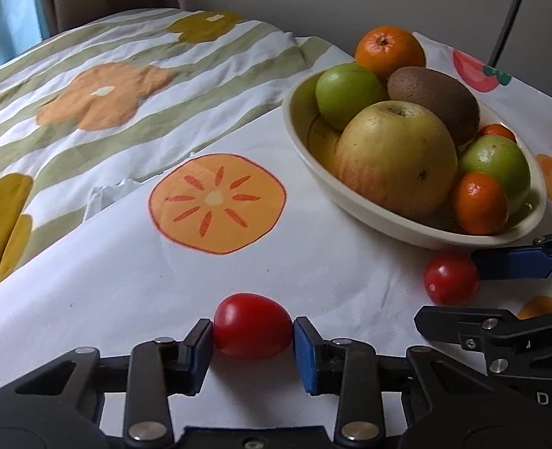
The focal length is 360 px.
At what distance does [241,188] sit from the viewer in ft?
0.747

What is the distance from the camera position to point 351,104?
240 mm

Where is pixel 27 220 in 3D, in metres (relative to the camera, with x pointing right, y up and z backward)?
(-0.342, 0.011, -0.414)

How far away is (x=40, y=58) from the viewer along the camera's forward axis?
29.40 inches

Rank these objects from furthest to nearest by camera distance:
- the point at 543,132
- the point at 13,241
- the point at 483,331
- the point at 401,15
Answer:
the point at 401,15, the point at 13,241, the point at 543,132, the point at 483,331

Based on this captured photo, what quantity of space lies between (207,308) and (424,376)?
118 millimetres

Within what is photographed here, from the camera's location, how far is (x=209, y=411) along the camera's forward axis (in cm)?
14.1

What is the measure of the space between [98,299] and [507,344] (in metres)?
0.191

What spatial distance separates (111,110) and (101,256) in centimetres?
51.4

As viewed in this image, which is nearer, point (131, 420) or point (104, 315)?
point (131, 420)

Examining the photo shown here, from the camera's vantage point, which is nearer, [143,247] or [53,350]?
[53,350]

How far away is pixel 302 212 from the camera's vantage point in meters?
0.218

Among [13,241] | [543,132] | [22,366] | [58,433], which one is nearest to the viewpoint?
[58,433]

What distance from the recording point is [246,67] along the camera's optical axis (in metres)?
0.703

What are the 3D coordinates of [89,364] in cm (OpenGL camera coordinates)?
(-5.0, -3.7, -8.3)

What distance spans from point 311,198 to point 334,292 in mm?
67

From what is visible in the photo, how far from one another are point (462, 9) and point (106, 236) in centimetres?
87.6

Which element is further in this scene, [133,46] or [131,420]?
[133,46]

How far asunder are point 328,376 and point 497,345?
0.221 feet

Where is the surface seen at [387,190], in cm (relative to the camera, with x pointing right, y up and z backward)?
(5.6, 1.7, -17.7)

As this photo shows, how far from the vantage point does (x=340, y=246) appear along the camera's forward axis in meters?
0.204

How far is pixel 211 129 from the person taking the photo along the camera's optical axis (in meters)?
0.569

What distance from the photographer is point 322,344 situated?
0.366ft
